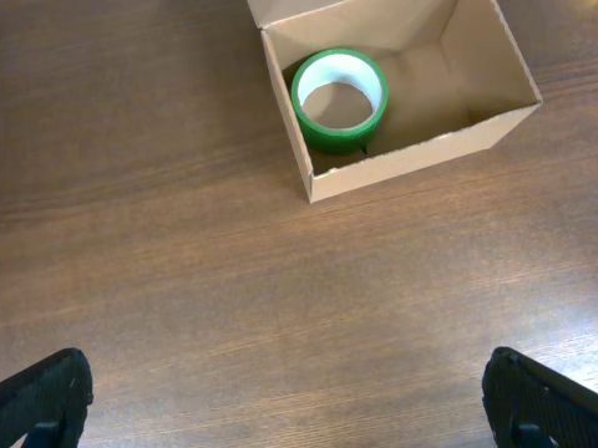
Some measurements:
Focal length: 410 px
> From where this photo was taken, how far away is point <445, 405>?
14.6 inches.
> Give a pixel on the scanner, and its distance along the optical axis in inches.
Scanner not visible.
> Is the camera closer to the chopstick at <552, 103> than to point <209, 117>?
Not in this picture.
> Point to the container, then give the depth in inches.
<415, 154>, 13.7 inches
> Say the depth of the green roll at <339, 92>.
17.1 inches.
